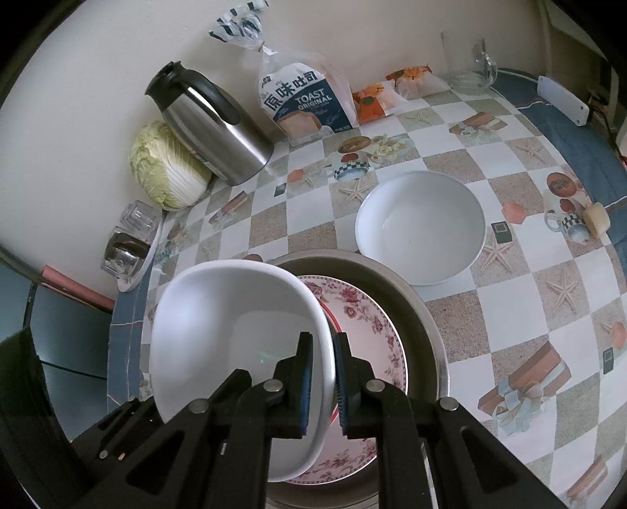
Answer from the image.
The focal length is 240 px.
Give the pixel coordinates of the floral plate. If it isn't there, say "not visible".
(364, 312)
